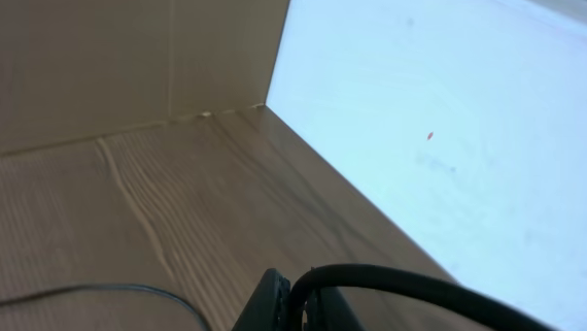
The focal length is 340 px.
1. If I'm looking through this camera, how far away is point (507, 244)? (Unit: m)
Roughly 0.432 meters.
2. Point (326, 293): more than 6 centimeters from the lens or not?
Yes.
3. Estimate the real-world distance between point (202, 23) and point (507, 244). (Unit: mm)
Roughly 546 millimeters.
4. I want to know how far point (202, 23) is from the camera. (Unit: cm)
Roughly 53.1 centimeters.
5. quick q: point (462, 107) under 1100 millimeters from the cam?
Yes.
